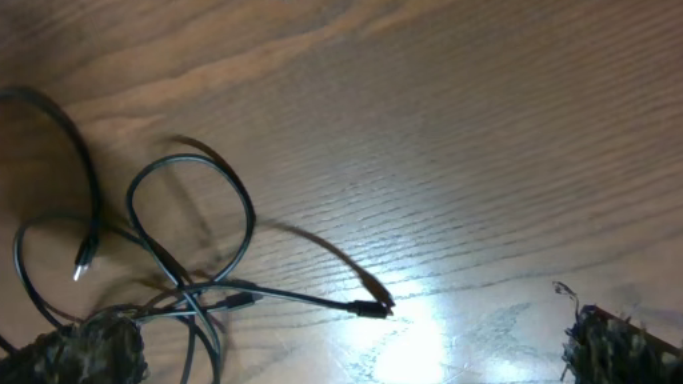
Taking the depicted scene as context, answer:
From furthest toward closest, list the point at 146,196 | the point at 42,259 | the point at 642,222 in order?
the point at 42,259 → the point at 146,196 → the point at 642,222

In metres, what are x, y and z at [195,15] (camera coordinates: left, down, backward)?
(0.090, -0.109, -0.267)

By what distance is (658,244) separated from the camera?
0.771ft

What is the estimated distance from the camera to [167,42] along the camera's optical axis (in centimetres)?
27.5

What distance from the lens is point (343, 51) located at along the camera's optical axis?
251mm

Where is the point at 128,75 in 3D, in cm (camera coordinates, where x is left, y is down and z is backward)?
(14.1, -7.8, -28.8)

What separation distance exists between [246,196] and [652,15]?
0.246 metres

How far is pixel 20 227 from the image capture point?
34.1cm

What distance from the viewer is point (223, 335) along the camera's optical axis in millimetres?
321

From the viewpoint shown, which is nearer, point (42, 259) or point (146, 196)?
point (146, 196)

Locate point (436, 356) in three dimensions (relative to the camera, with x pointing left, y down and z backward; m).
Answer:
(-0.063, 0.109, -0.283)

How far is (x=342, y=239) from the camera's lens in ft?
0.916

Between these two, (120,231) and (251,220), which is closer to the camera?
(251,220)

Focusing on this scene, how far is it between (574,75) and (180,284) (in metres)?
0.286

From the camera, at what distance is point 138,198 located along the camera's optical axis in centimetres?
30.9

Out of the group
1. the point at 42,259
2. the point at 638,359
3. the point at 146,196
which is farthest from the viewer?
the point at 42,259

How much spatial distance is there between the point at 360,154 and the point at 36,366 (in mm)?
210

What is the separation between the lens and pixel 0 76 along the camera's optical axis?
31.2 centimetres

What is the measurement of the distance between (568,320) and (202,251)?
0.797 feet

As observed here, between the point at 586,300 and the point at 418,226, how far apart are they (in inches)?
4.20

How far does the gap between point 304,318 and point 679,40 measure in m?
0.266

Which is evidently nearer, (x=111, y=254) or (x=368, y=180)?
(x=368, y=180)

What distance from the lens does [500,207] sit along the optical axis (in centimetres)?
25.1
